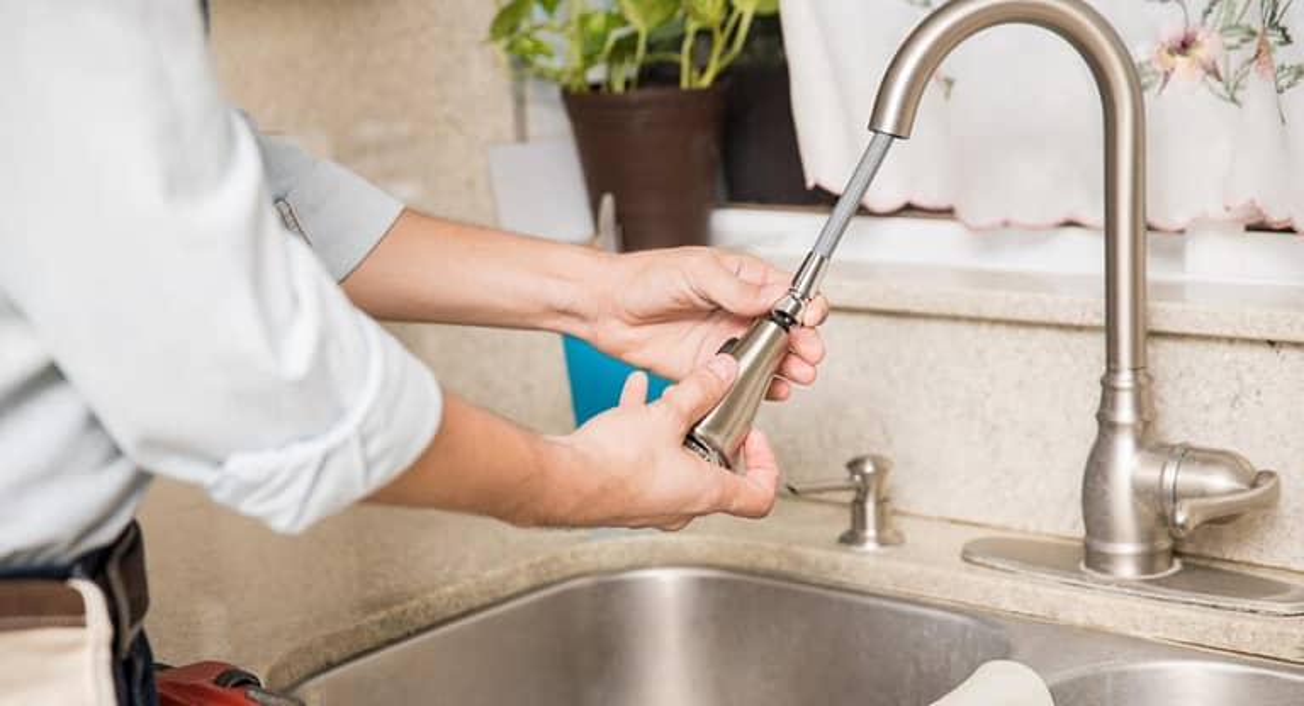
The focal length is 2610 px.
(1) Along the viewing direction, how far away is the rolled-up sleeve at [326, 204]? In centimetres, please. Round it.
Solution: 175 cm
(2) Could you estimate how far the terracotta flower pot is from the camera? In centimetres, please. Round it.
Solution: 228 cm
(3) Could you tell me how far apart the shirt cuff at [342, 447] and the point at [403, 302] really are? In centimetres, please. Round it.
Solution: 44 cm
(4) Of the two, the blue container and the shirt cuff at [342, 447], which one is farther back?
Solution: the blue container
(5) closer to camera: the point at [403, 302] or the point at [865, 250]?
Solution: the point at [403, 302]
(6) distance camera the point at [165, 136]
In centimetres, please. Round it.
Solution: 129 cm
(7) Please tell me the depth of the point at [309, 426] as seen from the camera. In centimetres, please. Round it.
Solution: 134 cm
